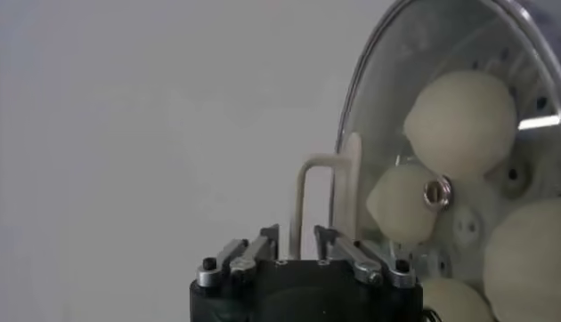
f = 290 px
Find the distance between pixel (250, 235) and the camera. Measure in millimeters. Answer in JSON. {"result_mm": 501}
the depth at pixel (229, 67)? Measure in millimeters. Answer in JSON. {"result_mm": 509}
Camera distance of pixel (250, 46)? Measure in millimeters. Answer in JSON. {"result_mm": 513}
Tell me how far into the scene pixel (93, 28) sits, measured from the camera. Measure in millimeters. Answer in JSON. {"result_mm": 519}
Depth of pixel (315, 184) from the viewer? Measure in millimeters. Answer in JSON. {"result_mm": 517}
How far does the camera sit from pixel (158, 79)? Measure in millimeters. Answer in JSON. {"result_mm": 510}
